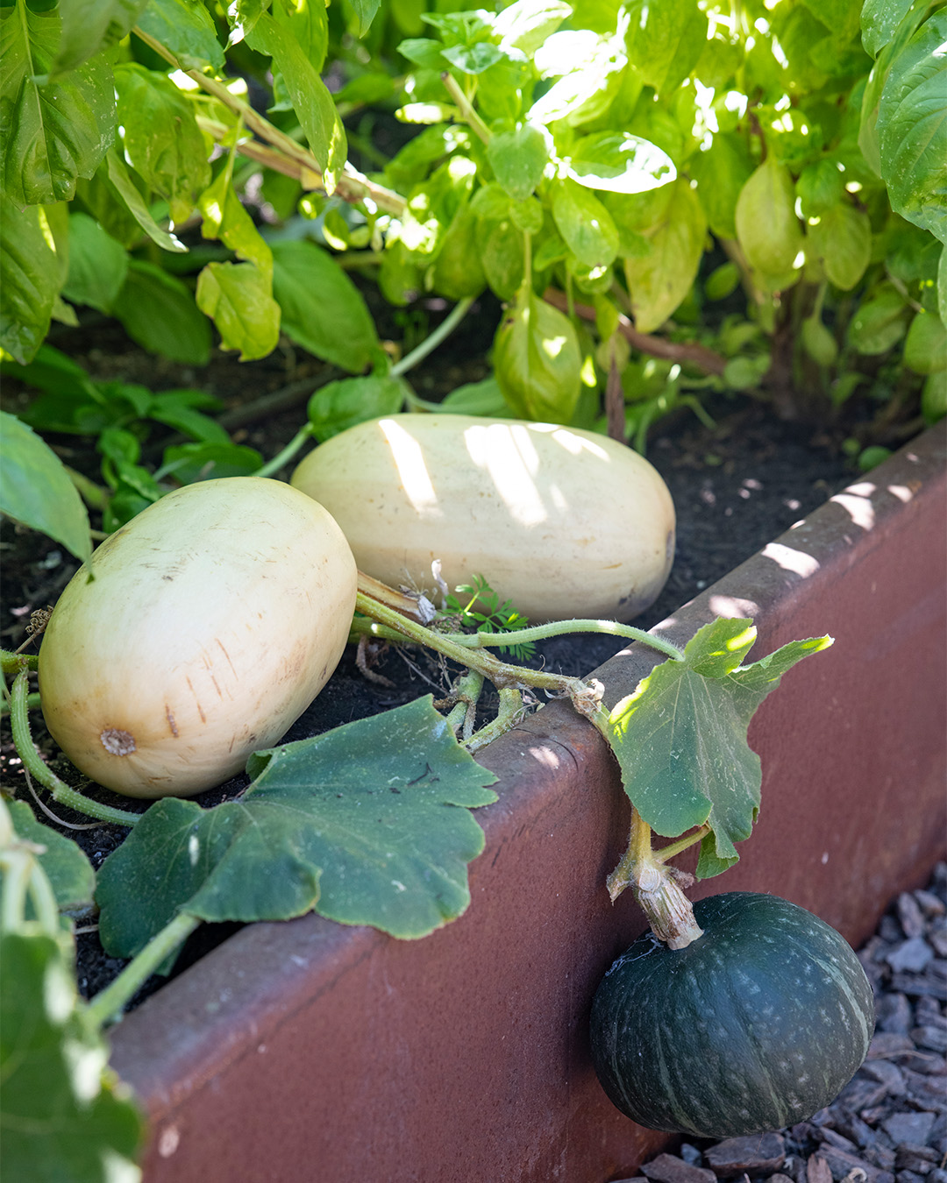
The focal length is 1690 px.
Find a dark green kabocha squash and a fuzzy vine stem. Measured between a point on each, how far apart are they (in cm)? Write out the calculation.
Dark green kabocha squash: pixel (733, 1020), depth ≈ 94.8 cm
Fuzzy vine stem: pixel (46, 771), depth ≈ 97.3 cm
Difference across the image ≈ 41.5 cm
Depth difference = 97.3 - 94.8 = 2.5 cm
Distance = sqrt(difference across the image^2 + depth difference^2) = sqrt(41.5^2 + 2.5^2) = 41.6 cm
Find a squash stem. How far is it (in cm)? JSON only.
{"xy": [653, 889], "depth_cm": 98.4}
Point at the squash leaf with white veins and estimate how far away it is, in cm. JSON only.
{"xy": [313, 838], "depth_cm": 86.8}
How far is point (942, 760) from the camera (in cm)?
144.8
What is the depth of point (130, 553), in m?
1.01
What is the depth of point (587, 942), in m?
1.01
